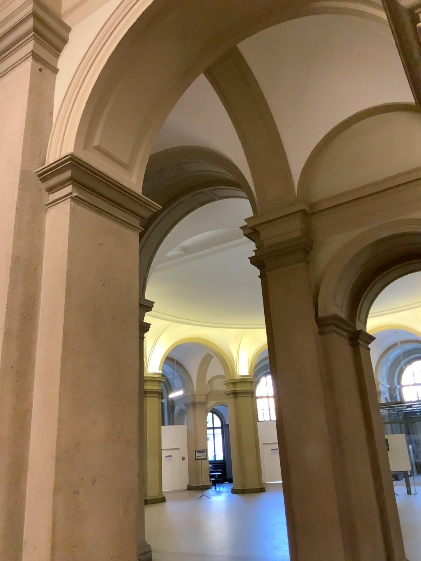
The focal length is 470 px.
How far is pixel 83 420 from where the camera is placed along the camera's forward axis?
2186 millimetres

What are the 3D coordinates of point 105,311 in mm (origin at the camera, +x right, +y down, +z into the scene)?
(-557, 196, 2490)

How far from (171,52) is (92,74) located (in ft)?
1.68

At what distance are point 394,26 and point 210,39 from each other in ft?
4.42

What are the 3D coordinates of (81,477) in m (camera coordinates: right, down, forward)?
(-0.58, 0.91, 2.09)

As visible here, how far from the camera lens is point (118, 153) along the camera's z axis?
283 cm

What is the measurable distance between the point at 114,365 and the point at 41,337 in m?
0.41

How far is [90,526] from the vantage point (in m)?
2.07

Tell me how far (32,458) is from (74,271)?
2.92 feet

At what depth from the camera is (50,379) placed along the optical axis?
2182mm

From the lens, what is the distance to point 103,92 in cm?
268

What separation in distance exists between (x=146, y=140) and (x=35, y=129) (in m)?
0.68

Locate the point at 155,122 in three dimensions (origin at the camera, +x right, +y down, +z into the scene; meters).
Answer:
(-0.35, -0.98, 3.02)

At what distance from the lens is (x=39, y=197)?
97.4 inches

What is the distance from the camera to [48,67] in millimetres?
2760

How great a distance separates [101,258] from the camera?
255cm

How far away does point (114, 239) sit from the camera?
268 cm
